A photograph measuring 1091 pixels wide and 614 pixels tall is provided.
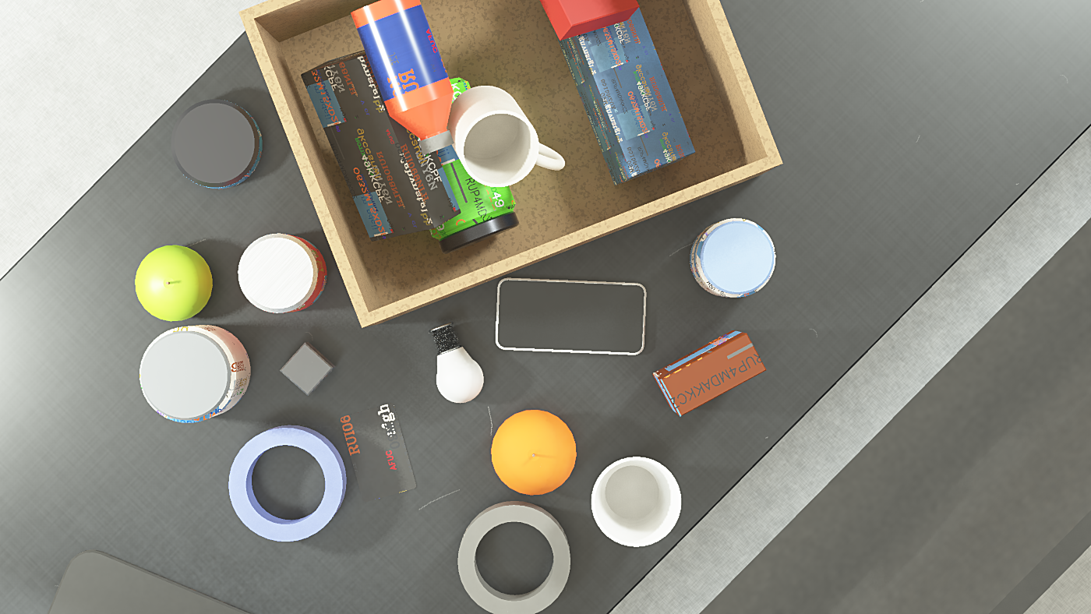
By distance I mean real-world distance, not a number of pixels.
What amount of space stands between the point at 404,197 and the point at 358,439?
257 mm

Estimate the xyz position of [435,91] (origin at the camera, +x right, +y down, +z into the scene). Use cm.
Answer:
(-9.9, -19.4, 228.1)

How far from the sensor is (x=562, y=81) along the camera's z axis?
8.061 ft

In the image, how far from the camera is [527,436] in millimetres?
2390

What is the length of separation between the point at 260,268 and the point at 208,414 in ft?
0.470

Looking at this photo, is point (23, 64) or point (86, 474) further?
point (23, 64)

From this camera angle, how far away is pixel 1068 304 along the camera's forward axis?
2.900 meters

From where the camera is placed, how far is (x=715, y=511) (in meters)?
3.282

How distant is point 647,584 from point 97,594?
1008 mm

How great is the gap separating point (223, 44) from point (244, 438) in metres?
0.948

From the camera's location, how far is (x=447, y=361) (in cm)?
242.4

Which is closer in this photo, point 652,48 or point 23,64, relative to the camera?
point 652,48

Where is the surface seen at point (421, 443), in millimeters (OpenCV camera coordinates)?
(-121, 133, 2462)

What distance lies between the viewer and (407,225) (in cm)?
237.2

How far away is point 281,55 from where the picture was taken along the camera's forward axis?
7.946ft

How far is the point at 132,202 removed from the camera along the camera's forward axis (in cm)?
246.0

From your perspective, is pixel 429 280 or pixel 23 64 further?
pixel 23 64

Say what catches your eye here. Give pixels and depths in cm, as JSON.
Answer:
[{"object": "box", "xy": [378, 152], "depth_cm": 235.6}, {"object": "phone", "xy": [570, 316], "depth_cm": 245.3}]
